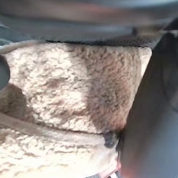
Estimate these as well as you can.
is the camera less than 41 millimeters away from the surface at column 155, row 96 nope
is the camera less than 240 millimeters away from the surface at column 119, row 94 yep
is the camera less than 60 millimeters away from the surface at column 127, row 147 nope
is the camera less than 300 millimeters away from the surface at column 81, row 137 yep
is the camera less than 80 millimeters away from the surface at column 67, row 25 yep
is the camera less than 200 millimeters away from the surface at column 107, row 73 yep
